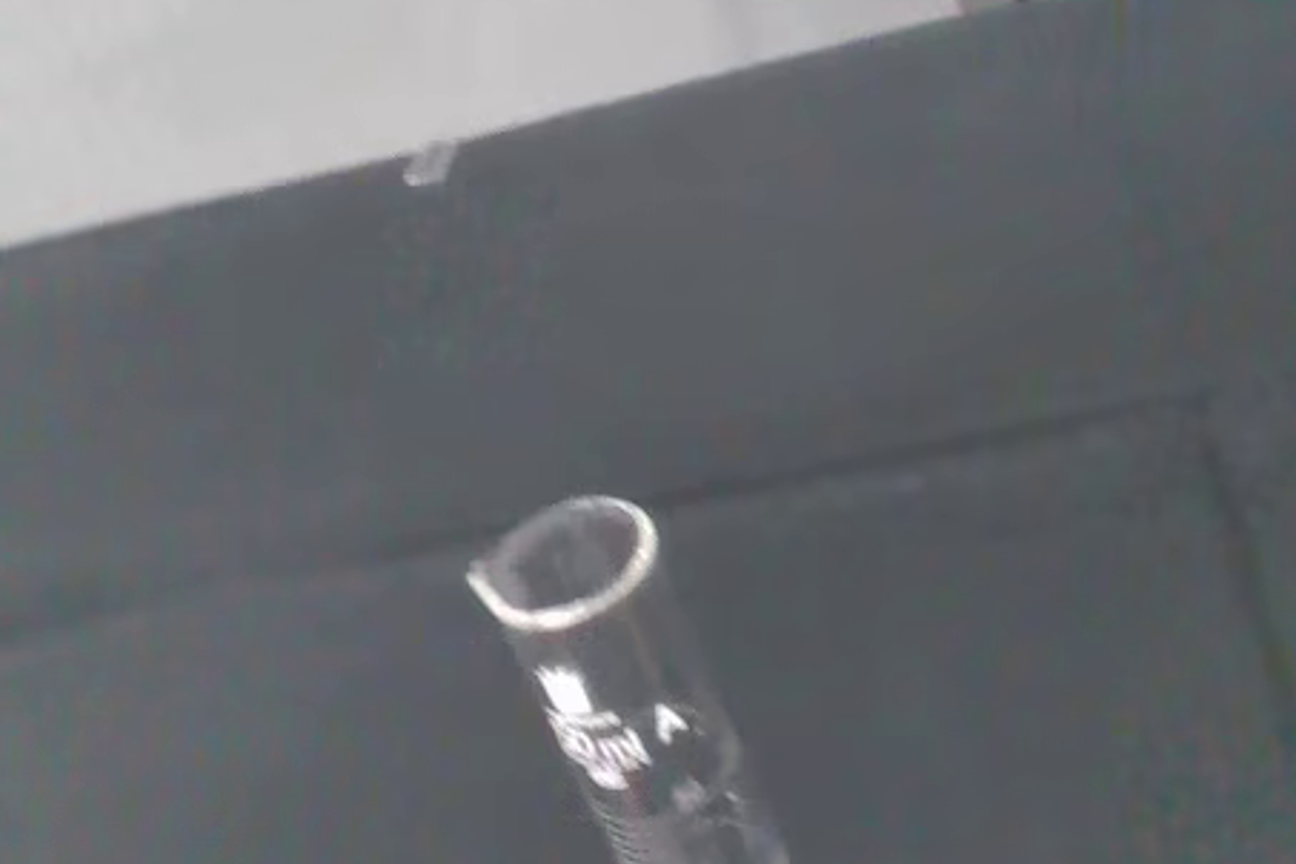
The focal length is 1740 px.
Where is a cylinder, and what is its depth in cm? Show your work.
Location: (576, 582)
Edges: (592, 813), (737, 738)
Apparent span = √((737 - 592)² + (813 - 738)²) = 163 px
Actual span ≈ 2.6 cm
Distance = focal length × actual span / apparent span = 1740 × 2.6 / 163 = 27.8 cm
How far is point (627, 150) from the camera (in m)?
0.852
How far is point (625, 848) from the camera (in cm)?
28.5
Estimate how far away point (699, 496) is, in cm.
60.5
